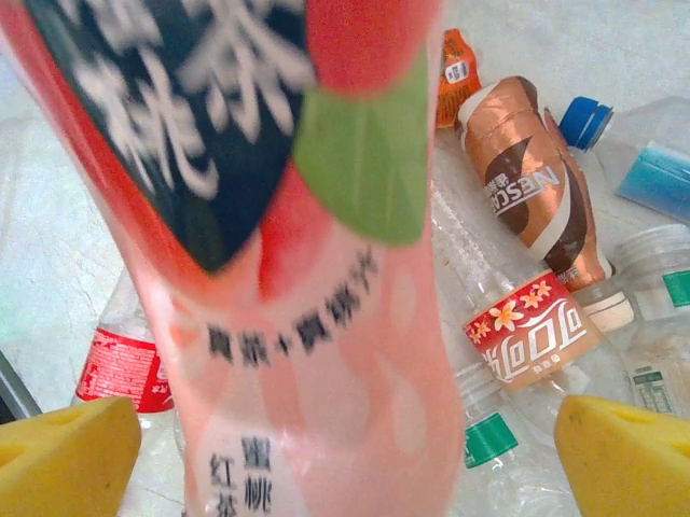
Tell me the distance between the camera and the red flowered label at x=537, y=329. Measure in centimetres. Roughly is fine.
22 centimeters
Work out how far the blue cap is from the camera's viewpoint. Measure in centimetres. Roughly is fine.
27 centimeters
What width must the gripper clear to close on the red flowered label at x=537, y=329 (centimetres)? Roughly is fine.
6 centimeters
